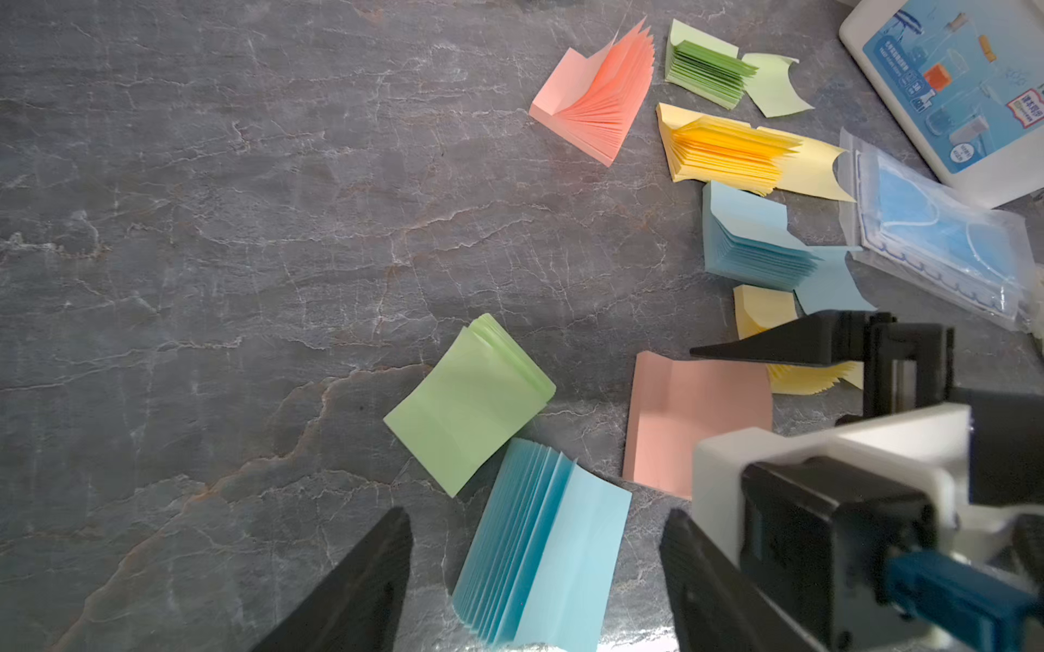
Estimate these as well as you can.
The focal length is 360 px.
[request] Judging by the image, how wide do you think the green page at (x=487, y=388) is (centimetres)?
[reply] It's about 5.0 cm across.
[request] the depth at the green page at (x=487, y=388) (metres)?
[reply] Around 0.176 m.
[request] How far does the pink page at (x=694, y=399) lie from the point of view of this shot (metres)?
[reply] Estimated at 0.243 m.
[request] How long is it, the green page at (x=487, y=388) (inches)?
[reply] It measures roughly 2.9 in.
